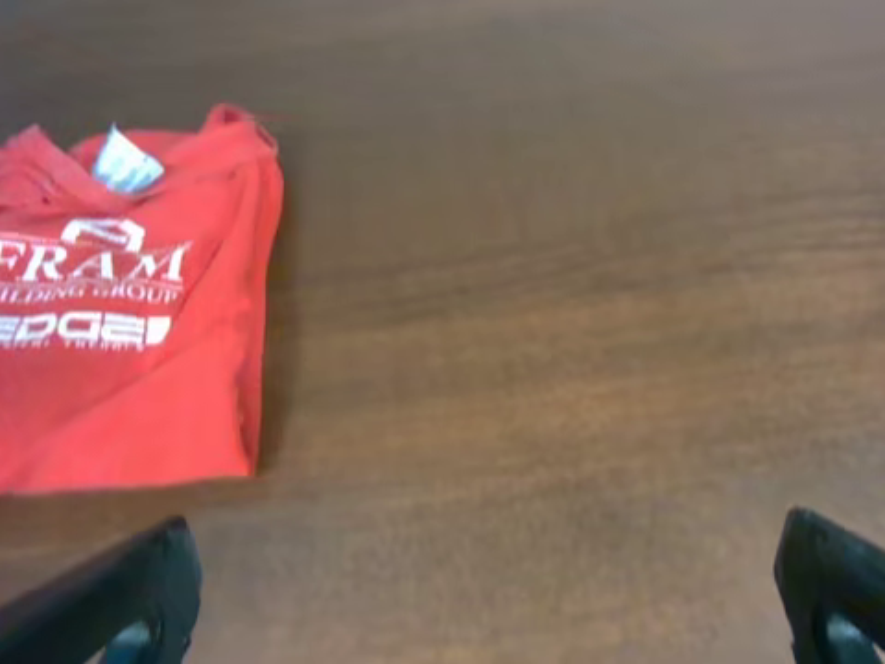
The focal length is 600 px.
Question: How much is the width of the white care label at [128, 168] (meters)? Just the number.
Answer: 0.031

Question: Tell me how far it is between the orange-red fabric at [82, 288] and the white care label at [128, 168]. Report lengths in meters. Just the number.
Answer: 0.080

